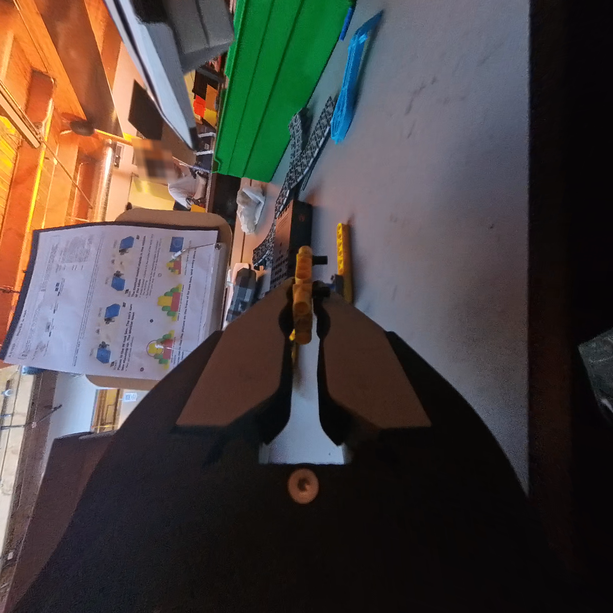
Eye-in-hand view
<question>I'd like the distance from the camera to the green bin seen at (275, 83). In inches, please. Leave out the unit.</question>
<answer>12.7</answer>
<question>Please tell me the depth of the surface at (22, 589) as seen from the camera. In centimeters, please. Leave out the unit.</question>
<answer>38.2</answer>
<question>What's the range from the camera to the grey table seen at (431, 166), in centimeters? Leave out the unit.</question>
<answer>15.1</answer>
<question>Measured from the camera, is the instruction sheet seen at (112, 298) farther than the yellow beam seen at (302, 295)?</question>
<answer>Yes</answer>
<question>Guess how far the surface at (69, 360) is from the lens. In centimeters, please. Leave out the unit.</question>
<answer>46.5</answer>
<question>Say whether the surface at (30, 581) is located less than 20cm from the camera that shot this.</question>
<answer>No</answer>
